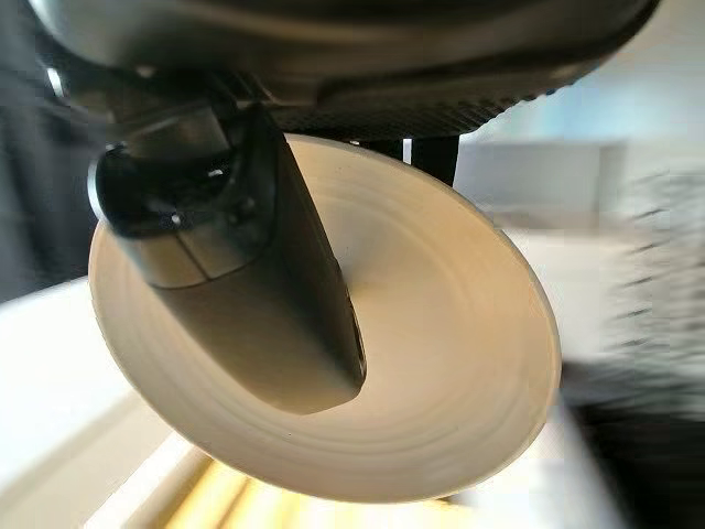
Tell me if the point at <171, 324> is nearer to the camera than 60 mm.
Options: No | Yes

No

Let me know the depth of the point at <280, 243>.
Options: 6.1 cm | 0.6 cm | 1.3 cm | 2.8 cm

6.1 cm

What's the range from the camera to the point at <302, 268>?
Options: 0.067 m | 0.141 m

0.067 m

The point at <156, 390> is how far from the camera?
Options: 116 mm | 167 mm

167 mm

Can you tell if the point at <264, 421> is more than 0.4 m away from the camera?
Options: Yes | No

No

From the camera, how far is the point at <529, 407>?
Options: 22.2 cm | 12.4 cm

12.4 cm

